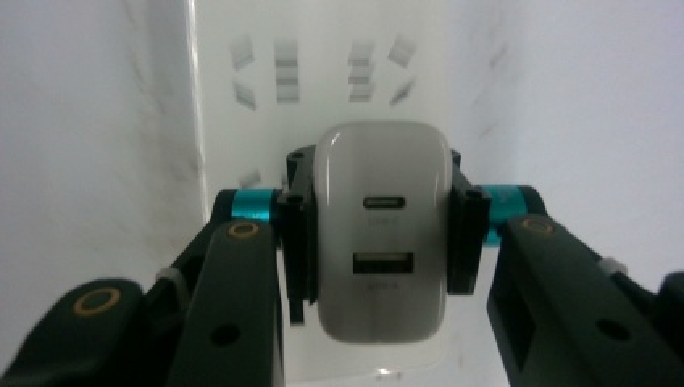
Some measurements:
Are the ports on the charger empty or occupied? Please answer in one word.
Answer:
Empty
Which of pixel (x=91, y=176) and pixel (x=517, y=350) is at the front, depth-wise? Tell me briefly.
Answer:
Pretty sure it's pixel (x=517, y=350).
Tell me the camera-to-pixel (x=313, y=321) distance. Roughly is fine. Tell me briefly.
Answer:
Roughly 5 inches from the viewpoint.
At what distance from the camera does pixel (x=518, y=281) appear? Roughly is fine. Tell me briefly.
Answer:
About 3 inches from the camera.
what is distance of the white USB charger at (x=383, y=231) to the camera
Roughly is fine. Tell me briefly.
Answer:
4 inches, roughly.
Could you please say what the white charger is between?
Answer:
The two black gripper jaws
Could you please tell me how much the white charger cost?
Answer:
I can't tell what the charger cost from this photo.
